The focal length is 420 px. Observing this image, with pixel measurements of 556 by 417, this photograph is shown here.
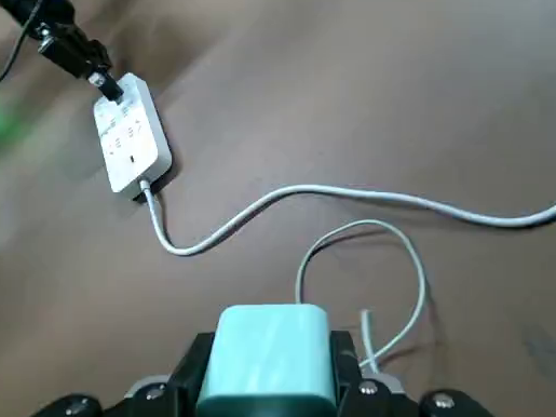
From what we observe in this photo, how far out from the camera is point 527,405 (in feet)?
0.972

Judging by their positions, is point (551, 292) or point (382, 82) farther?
point (382, 82)

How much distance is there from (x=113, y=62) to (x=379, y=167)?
51.6 cm

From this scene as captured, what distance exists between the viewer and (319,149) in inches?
17.70

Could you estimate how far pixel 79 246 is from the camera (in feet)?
1.993

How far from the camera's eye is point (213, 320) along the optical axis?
457 mm

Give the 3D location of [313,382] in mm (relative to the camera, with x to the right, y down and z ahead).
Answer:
(10, 51, 122)

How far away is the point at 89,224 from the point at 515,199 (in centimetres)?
54.3

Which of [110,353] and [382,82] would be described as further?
[110,353]

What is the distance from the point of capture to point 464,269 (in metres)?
0.344

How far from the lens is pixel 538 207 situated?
32.7 centimetres

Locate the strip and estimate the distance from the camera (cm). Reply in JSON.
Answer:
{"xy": [130, 148], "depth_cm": 56.7}

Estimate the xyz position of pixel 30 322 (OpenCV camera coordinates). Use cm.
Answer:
(-35.3, 16.3, 61.4)

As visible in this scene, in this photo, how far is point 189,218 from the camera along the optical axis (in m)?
0.516

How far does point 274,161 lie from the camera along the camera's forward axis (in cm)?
47.5

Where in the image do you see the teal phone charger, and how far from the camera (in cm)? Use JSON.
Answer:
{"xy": [267, 364], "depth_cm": 12.8}

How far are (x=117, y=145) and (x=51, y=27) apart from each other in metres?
0.166

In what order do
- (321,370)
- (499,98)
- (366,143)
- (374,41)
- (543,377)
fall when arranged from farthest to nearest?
1. (374,41)
2. (366,143)
3. (499,98)
4. (543,377)
5. (321,370)

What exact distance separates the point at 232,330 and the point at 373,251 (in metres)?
0.267
